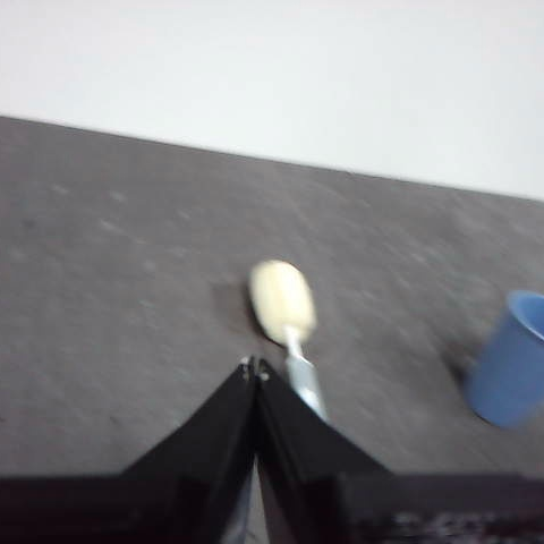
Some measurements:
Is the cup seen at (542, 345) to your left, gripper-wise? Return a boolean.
false
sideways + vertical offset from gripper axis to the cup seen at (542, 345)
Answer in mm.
It's 229 mm to the right and 127 mm down.
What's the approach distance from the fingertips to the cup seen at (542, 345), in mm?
The cup seen at (542, 345): 252 mm.
